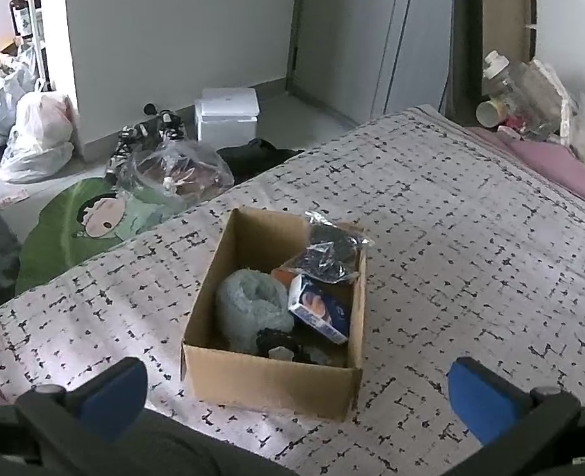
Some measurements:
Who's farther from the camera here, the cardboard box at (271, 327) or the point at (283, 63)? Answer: point at (283, 63)
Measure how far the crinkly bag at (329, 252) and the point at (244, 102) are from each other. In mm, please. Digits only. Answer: 1203
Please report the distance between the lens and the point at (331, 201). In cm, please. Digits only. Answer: 69.3
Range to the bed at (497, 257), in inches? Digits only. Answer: 25.0
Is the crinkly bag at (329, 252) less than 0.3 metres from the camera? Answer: no
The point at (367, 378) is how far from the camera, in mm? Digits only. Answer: 479
